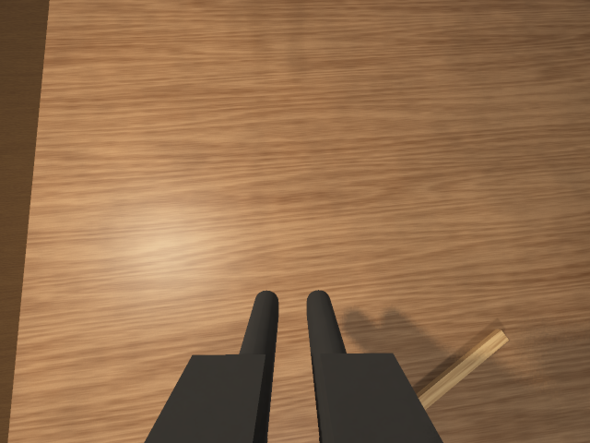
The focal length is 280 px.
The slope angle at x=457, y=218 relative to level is 0 degrees.
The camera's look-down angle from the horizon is 78 degrees.
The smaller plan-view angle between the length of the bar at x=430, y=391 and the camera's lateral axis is 33 degrees.
